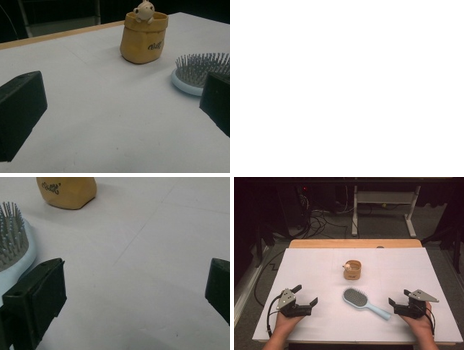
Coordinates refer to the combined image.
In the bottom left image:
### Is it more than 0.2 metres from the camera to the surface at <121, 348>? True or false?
false

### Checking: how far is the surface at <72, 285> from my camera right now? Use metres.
Estimated at 0.170 metres.

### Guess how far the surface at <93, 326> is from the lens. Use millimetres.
That's 139 millimetres.

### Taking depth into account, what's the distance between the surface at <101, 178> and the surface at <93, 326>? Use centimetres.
29.1 centimetres

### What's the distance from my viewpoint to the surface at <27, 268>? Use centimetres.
Looks like 17.9 centimetres.

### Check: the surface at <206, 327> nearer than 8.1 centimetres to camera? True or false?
false

